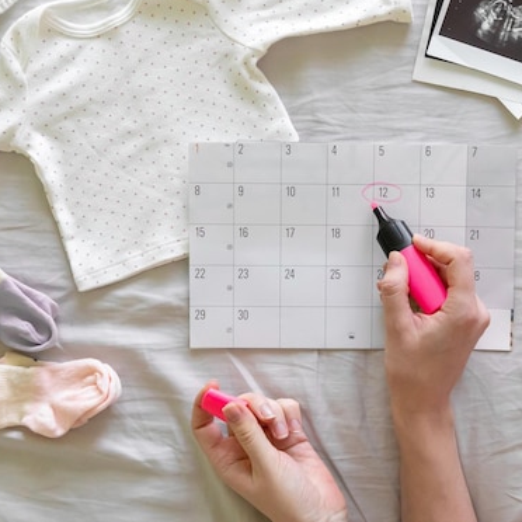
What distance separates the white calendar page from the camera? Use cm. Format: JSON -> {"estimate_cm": 75.9}
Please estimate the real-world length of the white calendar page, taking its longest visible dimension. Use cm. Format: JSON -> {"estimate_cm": 21.2}
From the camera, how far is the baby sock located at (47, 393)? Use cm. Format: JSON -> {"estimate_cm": 75.2}
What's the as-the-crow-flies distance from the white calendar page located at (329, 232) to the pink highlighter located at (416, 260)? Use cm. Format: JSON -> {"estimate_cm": 6.6}
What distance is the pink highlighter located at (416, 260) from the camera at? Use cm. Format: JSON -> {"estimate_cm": 72.5}
